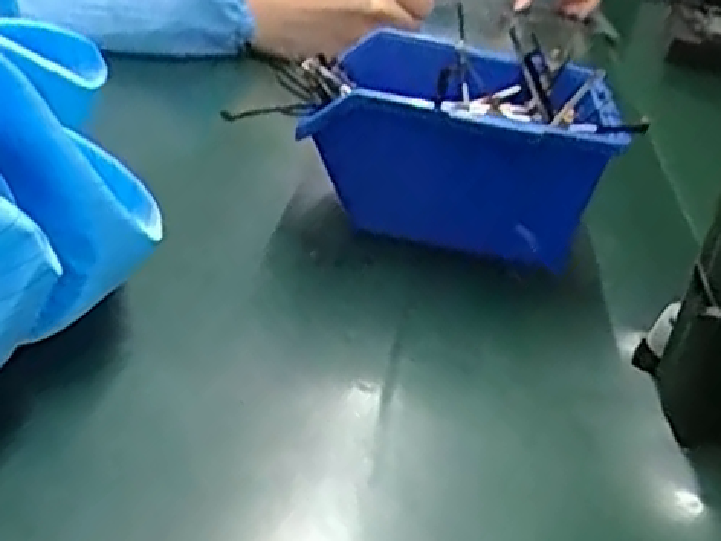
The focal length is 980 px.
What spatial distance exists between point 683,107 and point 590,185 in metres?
0.598

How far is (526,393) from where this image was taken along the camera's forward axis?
1.086 feet

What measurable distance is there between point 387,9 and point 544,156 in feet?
0.866

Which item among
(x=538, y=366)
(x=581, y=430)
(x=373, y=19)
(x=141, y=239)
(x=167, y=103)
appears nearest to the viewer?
(x=141, y=239)

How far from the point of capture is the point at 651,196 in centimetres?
57.0

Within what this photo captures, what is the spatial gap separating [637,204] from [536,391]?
286 mm

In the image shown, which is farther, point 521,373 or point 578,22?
point 578,22

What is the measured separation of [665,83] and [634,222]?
441 millimetres

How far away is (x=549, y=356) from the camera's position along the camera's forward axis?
34.4cm

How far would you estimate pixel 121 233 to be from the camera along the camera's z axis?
0.275m

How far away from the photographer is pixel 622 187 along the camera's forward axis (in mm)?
593

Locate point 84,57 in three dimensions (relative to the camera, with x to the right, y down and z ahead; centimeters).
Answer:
(-8.7, -6.7, 31.3)

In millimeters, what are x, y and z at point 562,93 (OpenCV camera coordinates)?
(94, -82, 456)

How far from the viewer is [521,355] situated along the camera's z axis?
35.1 cm

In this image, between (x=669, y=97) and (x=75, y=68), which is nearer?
(x=75, y=68)

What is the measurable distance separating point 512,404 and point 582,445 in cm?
3.1

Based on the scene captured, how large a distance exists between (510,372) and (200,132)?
25.5 cm

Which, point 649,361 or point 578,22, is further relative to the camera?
point 578,22

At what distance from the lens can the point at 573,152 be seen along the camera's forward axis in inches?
14.28

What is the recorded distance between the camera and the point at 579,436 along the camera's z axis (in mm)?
307

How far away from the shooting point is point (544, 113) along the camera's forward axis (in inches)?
17.45

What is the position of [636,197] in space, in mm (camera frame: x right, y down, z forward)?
(165, -44, 584)

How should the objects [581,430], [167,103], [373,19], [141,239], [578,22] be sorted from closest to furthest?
1. [141,239]
2. [581,430]
3. [167,103]
4. [373,19]
5. [578,22]
